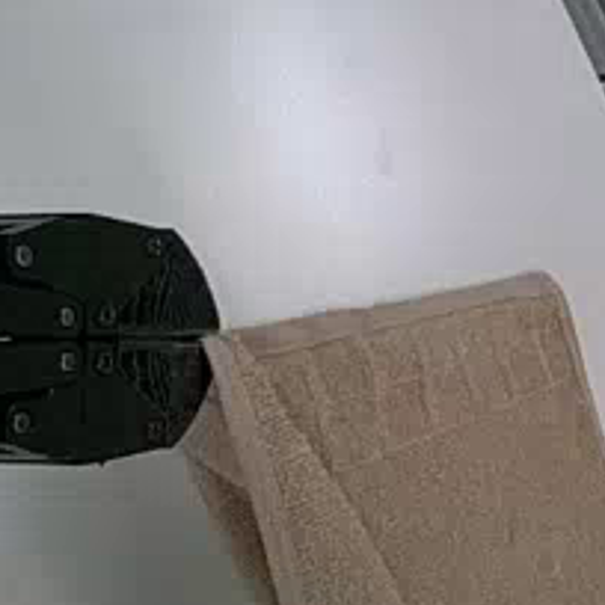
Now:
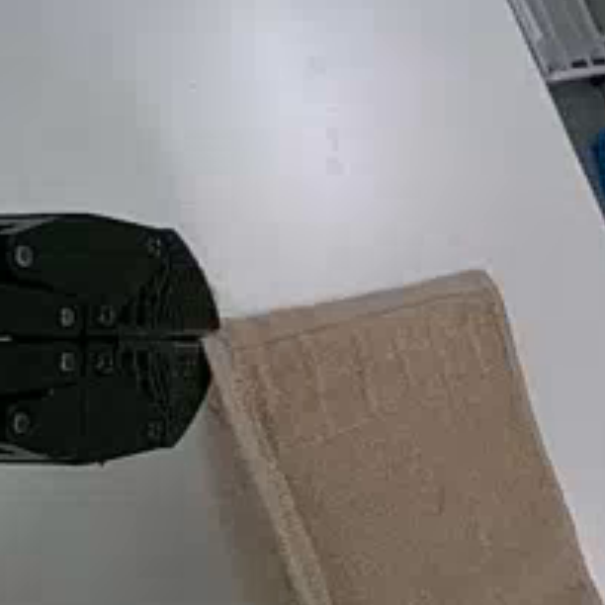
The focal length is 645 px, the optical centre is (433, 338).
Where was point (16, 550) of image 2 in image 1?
[28, 594]
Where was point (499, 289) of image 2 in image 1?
[563, 293]
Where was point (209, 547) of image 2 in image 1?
[252, 587]
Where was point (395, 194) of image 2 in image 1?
[449, 188]
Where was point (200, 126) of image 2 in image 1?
[239, 108]
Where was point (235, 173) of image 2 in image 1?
[278, 161]
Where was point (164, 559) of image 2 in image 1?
[201, 602]
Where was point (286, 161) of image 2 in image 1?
[332, 150]
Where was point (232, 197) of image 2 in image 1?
[275, 187]
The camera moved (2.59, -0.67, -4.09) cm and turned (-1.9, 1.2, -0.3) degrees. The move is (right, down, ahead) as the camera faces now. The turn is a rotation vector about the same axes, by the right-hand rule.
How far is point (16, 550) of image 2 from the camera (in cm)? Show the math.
In image 1: (28, 594)
Lens distortion: small
Without the rotation = (28, 594) rotated by (1.9, -1.2, 0.3) degrees = (13, 571)
Parallax in y = 571 - 550 = 21 px
Pixels from centre = 571 - 338 = 233 px
Depth = (focal length · move down - pixels from centre · move ahead) / parallax = (645 · (-0.67) - 233 · (-4.09)) / 21 = (-432.15 - (-952.97)) / 21 = 520.82 / 21 = 24.8 cm
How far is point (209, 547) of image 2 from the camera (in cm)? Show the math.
In image 1: (252, 587)
Lens distortion: small
Without the rotation = (252, 587) rotated by (1.9, -1.2, 0.3) degrees = (238, 563)
Parallax in x = 238 - 209 = 29 px
Pixels from centre = 238 - 433 = -195 px
Depth = (focal length · move right - pixels from centre · move ahead) / parallax = (645 · 2.59 - (-195) · (-4.09)) / 29 = (1670.55 - 797.55) / 29 = 873 / 29 = 30.1 cm
